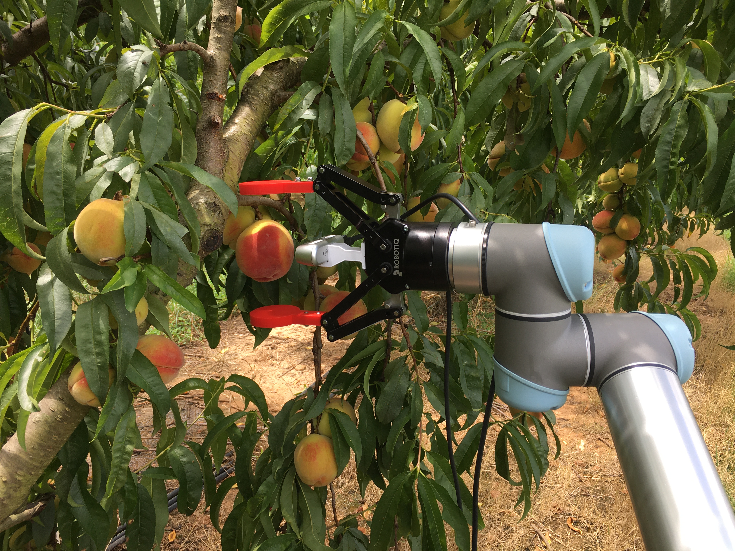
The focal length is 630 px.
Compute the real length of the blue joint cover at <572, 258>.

About 8.2 cm.

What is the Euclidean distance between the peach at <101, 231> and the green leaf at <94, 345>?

About 12.1 cm.

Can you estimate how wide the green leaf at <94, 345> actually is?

About 3.5 cm.

